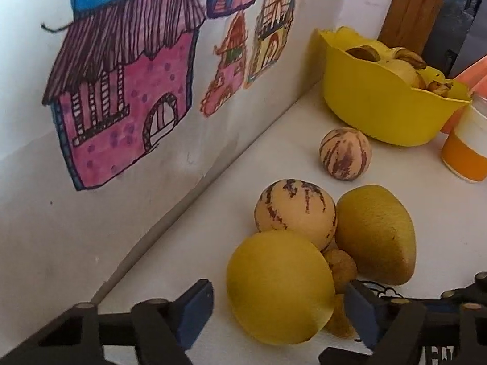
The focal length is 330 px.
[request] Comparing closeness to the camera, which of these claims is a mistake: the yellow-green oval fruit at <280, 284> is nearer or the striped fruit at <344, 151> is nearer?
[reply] The striped fruit is nearer.
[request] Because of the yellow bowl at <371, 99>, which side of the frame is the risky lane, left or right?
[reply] Right.
